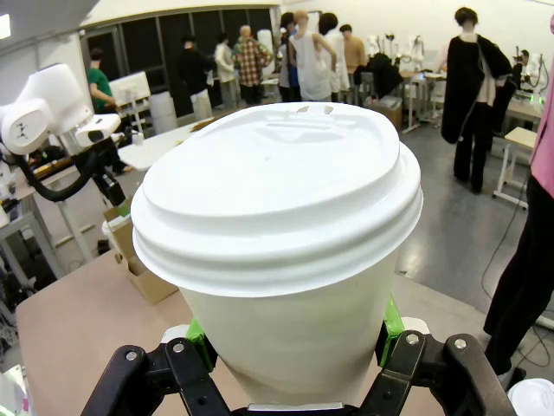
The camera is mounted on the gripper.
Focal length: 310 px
Taking 1.2 m as the threshold, is pixel x=58, y=265 beyond it from the camera?
Answer:
yes
Looking at this photo, what's the depth of pixel x=366, y=100? A rough figure will do.
Answer:
about 4.3 m
Distance, pixel x=80, y=377 to pixel x=366, y=100? A rough figure will do.
Answer:
about 4.6 m
Quick one: pixel x=173, y=389 nearer the lens than pixel x=498, y=177?
Answer:
yes
